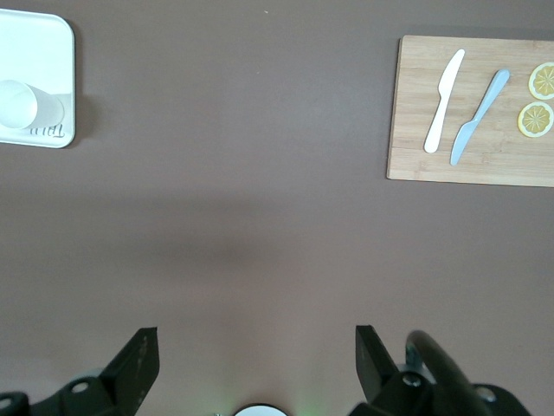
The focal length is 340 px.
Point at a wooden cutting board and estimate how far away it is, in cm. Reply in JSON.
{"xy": [499, 156], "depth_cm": 58.2}
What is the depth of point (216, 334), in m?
0.659
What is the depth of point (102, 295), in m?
0.650
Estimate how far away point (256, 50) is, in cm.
57.2
